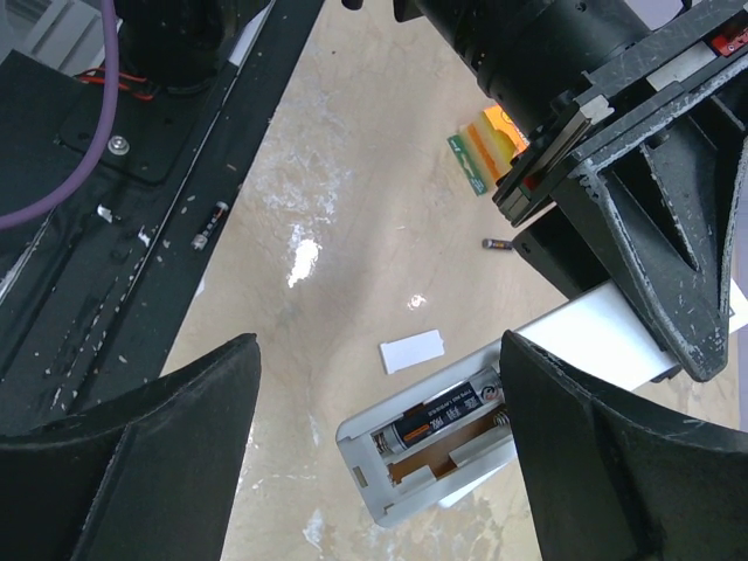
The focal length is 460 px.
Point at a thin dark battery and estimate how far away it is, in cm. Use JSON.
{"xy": [219, 213], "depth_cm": 36.0}
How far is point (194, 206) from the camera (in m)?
0.359
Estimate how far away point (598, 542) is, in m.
0.081
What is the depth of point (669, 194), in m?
0.155
